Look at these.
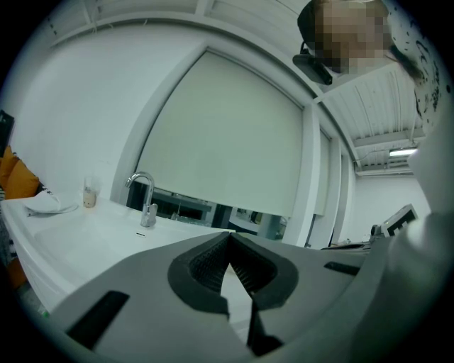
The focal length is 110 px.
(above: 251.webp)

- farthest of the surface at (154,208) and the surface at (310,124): The surface at (310,124)
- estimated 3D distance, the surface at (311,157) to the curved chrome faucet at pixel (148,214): 147cm
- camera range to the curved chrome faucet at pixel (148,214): 41cm
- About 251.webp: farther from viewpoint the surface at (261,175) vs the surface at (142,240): The surface at (261,175)
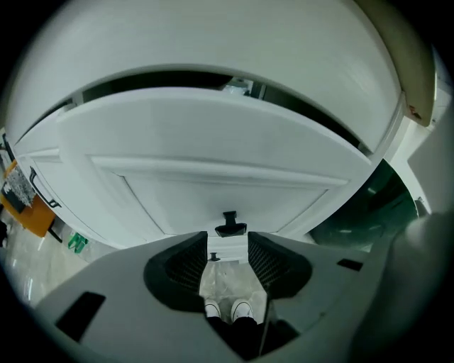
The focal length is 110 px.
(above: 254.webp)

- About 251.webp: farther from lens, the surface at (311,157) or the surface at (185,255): The surface at (311,157)
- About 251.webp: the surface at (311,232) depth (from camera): 140cm
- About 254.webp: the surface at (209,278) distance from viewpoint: 45cm
